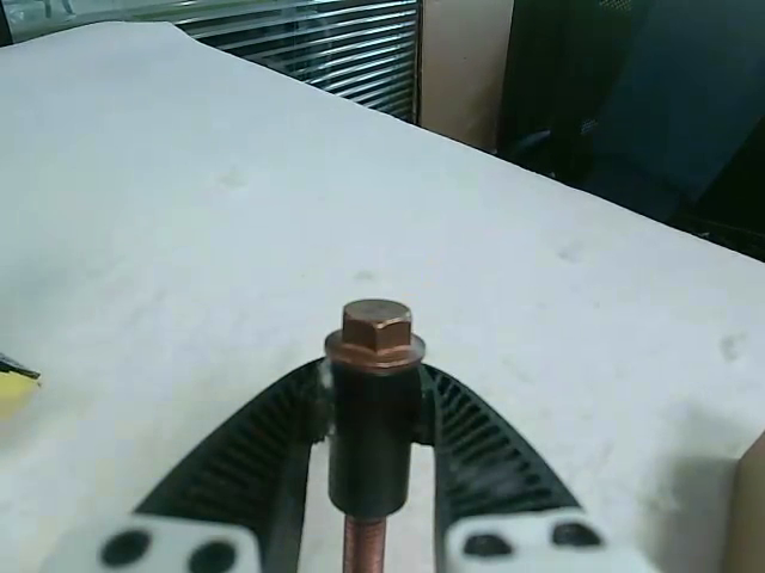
camera to the copper bolt distance pls
(in inches) Number only.
4.5
is the black sleeve thinner than 1.5 in across
Return a boolean.
True
